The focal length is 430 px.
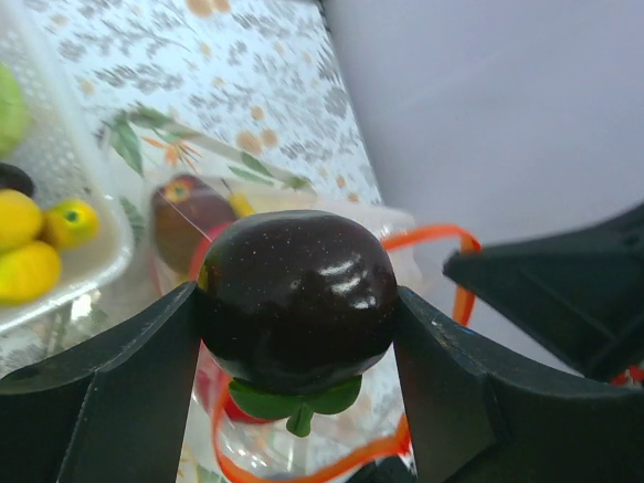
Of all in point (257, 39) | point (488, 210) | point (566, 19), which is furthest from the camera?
point (488, 210)

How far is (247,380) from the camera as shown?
0.410 ft

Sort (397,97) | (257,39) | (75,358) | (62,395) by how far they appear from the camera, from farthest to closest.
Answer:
1. (397,97)
2. (257,39)
3. (75,358)
4. (62,395)

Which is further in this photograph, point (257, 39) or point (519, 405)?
point (257, 39)

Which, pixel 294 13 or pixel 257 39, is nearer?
pixel 257 39

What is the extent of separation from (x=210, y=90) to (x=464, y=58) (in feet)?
1.252

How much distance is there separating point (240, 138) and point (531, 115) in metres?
0.408

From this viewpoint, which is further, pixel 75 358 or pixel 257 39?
pixel 257 39

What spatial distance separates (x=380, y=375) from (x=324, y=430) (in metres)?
0.137

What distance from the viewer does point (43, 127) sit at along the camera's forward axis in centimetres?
33.9

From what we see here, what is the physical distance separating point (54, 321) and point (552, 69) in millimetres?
665

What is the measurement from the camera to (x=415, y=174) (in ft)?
2.466

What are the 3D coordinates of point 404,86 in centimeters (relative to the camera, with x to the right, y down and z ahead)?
(13.8, -25.9, 73.1)

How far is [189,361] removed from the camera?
12.4 centimetres

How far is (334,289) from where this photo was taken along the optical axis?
4.72 inches

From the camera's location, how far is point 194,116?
0.534m

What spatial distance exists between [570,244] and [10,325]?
0.339m

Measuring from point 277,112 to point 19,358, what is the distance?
1.463 feet

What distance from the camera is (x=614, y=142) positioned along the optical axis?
56.4 cm

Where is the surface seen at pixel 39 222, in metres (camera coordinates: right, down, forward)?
(-0.181, -0.012, 0.266)

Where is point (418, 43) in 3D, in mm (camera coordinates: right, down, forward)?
(154, -317, 699)

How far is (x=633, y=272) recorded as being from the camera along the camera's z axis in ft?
0.656

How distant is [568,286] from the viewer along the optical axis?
8.39 inches
